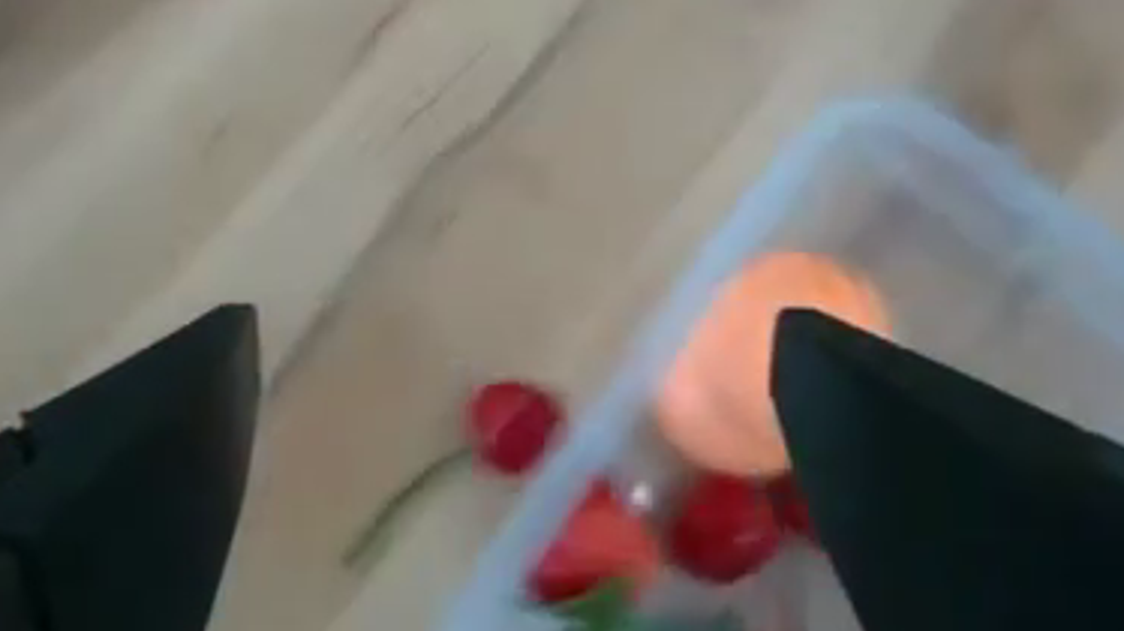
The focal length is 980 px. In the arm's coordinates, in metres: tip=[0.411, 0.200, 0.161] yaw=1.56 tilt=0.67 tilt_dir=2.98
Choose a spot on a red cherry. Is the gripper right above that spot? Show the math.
Red cherry: at (728, 533)
Where the gripper would land: (398, 436)
Gap right in the picture ≈ 0.085 m
Gap up in the picture ≈ -0.026 m
Picture right, in the arm's axes = (cos(yaw), sin(yaw)) = (cos(1.56), sin(1.56)) = (0.011, 1.000)
Picture up, in the arm's axes = (-sin(yaw), cos(yaw)) = (-1.000, 0.011)
Move = gap right × picture right + gap up × picture up = 0.085 × (0.011, 1.000) + (-0.026) × (-1.000, 0.011) = (0.027, 0.085) m
Goal = tip + move = (0.411, 0.200) + (0.027, 0.085) = (0.438, 0.285) m
Length of the move = √(0.027² + 0.085²) = 0.089 m
Lined up (within 0.02 m)? 0.089 ≥ 0.02, so no
